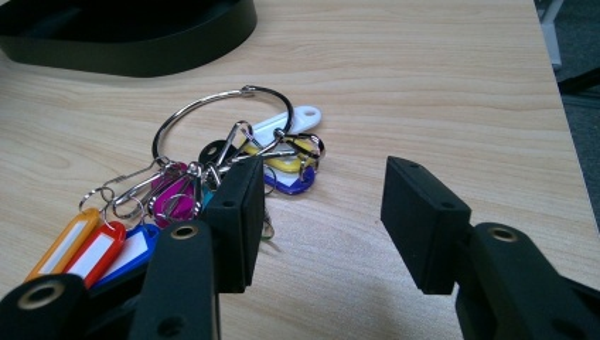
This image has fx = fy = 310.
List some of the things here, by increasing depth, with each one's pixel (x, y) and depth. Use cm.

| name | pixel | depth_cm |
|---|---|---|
| red key tag | [102, 247] | 13.9 |
| blue key tag | [140, 241] | 14.3 |
| bunch of keys | [116, 228] | 14.4 |
| orange key tag | [77, 231] | 14.9 |
| purple key tag | [177, 203] | 14.9 |
| blue key tag | [287, 183] | 15.5 |
| yellow key tag | [292, 163] | 16.0 |
| white key tag | [304, 118] | 18.2 |
| black tray | [139, 37] | 30.3 |

